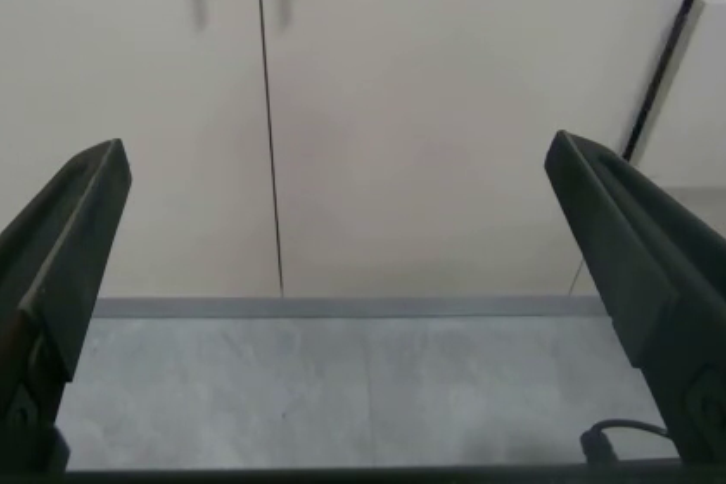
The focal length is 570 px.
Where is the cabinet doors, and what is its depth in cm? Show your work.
Location: (441, 68)
Endpoints: (270, 79), (647, 79)
Apparent size = 647 - 270 = 377 px
Actual size ≈ 38.4 cm
Depth = focal length · actual size / apparent size = 570 · 38.4 / 377 = 58.1 cm
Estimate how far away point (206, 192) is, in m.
0.675
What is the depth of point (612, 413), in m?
0.770
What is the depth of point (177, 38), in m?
0.553
